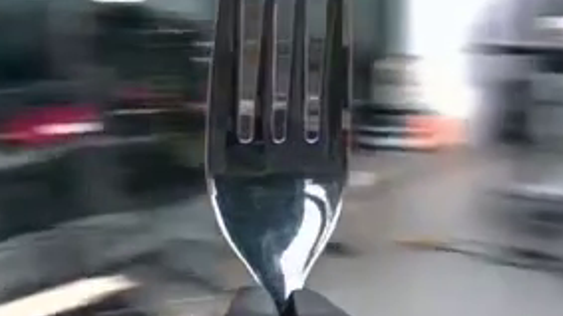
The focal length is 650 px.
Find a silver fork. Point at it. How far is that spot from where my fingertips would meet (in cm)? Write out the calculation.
Where the fingertips would meet: at (289, 311), depth ≈ 10.9 cm
Silver fork: at (275, 144), depth ≈ 12.5 cm
Ahead = object depth − fingertip depth = 12.5 − 10.9 = 1.6 cm
Right of the fingertips ≈ -0.1 cm
Down from the fingertips ≈ -3.0 cm
Straight-line distance = √(ahead² + right² + down²) = √(1.6² + (-0.1)² + (-3.0)²) = 3.4 cm
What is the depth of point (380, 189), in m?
4.53
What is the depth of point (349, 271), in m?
3.18
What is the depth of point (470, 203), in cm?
412.3
